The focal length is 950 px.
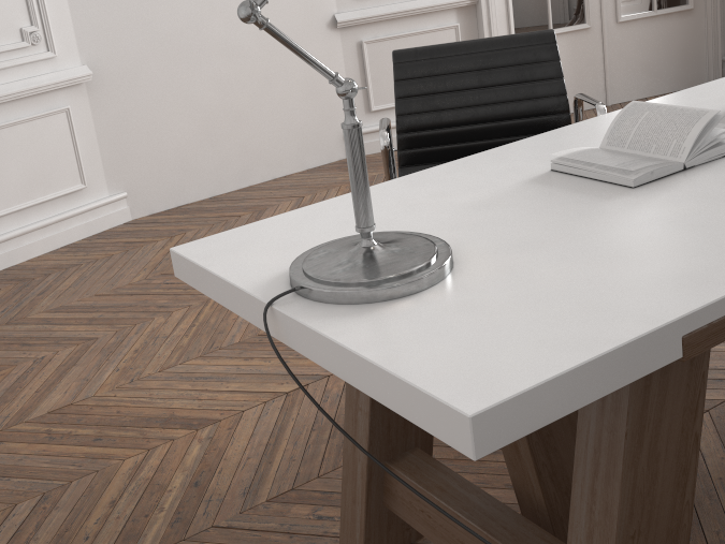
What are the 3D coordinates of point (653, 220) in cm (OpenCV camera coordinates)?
(49, -9, 163)

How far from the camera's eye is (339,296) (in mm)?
1450

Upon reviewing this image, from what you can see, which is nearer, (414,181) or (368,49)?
(414,181)

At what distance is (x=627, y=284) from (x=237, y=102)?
3.82m

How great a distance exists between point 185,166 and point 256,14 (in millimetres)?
3632

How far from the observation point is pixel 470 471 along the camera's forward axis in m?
2.34

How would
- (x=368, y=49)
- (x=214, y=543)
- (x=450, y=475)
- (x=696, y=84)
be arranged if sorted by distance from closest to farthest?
(x=450, y=475) < (x=214, y=543) < (x=368, y=49) < (x=696, y=84)

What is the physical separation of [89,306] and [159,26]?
1639mm

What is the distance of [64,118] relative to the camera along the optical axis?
4416 mm

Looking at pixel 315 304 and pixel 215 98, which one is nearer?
pixel 315 304

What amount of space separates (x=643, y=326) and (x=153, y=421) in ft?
6.01

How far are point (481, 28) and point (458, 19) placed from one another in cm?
14

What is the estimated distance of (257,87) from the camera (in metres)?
5.00

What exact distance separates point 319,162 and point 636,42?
82.1 inches

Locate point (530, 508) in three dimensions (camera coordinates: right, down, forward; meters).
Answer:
(0.32, 0.46, 1.91)

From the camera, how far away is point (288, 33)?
5.02 m

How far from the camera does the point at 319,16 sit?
16.7ft

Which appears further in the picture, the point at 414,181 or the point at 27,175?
the point at 27,175

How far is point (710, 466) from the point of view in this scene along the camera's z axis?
2253mm

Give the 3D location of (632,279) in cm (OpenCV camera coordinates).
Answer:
(39, 1, 141)

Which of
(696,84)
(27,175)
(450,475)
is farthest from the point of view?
(696,84)

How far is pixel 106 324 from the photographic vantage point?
3512mm

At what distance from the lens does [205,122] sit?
16.0 ft
